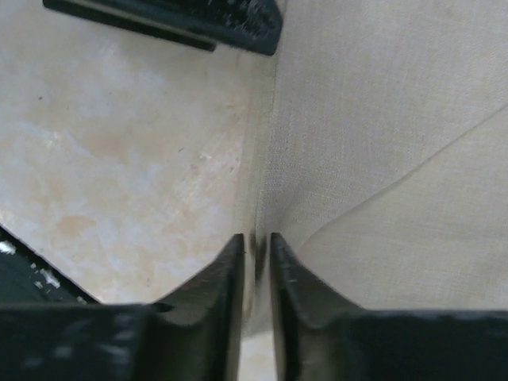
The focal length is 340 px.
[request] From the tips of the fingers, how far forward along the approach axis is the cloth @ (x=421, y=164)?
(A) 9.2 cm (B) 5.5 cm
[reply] B
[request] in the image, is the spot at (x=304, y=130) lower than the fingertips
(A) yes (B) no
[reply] B
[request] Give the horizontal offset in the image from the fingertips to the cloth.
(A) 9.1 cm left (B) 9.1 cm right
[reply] B
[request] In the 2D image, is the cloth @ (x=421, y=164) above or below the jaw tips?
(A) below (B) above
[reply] B
